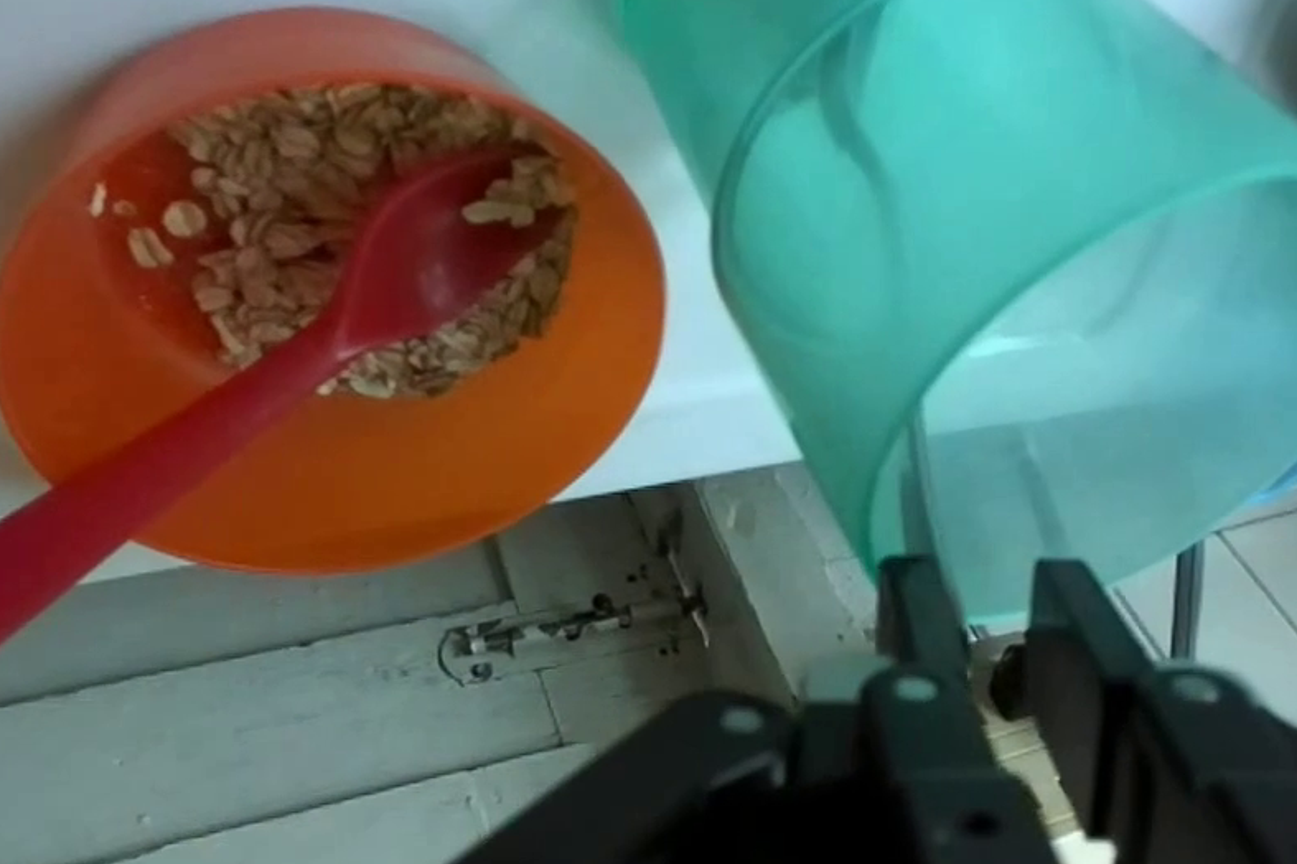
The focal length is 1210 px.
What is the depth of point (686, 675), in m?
0.569
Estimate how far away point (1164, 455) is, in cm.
20.0
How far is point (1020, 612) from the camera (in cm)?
18.6
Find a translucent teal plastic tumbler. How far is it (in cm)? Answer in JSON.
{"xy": [1019, 215], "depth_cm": 14.4}
